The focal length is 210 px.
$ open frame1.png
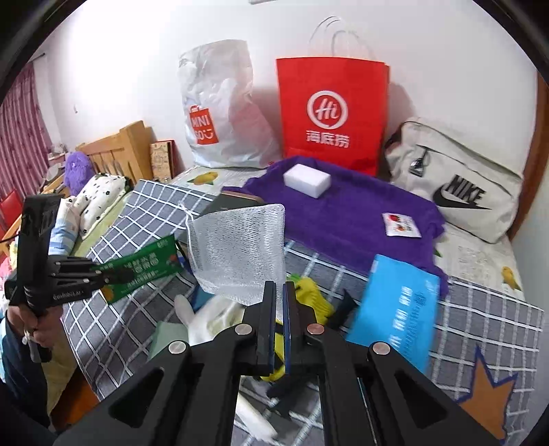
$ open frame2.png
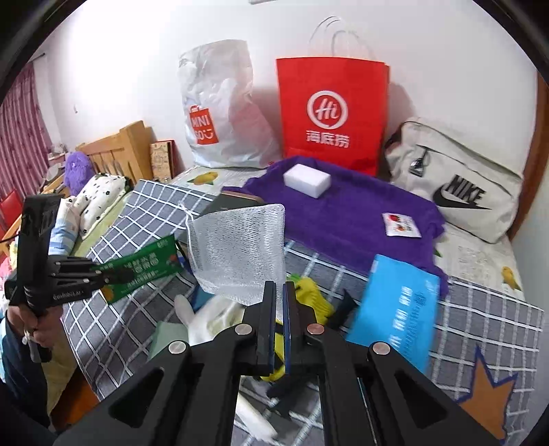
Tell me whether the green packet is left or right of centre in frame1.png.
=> left
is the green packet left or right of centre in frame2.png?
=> left
